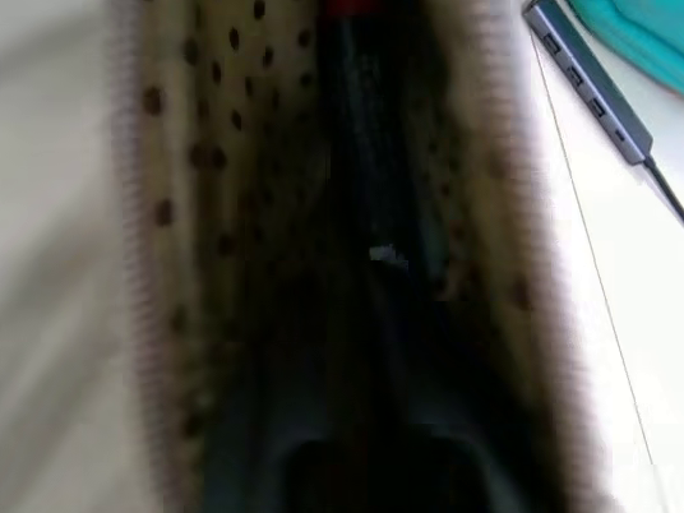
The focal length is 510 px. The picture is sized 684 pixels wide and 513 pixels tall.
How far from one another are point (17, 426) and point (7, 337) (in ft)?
0.066

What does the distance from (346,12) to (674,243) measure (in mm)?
284

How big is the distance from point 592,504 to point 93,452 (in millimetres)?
104

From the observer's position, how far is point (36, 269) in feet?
0.390

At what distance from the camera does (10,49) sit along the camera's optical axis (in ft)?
0.430

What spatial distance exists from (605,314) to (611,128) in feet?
0.397

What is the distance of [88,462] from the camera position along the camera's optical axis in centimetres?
11.4

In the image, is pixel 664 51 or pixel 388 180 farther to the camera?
pixel 664 51

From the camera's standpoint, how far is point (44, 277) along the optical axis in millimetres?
119

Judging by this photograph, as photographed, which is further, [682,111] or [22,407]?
[682,111]

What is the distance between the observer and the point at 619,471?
0.208 meters

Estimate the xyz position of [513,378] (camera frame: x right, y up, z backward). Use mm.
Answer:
(21, -15, -63)

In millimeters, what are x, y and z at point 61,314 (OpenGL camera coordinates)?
(-68, -14, -119)

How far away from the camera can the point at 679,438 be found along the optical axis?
0.236 m

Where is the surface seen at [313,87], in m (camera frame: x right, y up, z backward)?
(-0.006, 0.034, -0.101)

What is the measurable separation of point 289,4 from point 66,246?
8.1 centimetres

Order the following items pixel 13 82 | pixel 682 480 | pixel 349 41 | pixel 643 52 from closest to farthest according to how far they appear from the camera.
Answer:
1. pixel 349 41
2. pixel 13 82
3. pixel 682 480
4. pixel 643 52

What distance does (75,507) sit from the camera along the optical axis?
110mm

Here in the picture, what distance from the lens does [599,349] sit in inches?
8.97

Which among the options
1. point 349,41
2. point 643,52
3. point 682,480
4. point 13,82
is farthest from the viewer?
point 643,52

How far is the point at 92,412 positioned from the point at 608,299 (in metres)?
0.225

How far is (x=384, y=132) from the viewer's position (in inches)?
3.73
